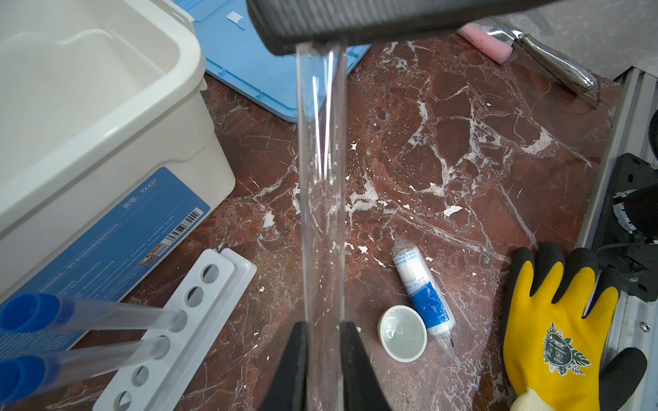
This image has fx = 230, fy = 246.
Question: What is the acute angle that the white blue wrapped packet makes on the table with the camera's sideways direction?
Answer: 65 deg

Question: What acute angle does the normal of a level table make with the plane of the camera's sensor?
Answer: 68 deg

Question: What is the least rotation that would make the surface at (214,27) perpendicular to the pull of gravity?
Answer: 1 deg

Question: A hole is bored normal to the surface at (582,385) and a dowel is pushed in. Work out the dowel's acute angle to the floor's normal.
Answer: 28 deg

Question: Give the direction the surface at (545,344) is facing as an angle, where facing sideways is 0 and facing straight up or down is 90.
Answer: 71 deg

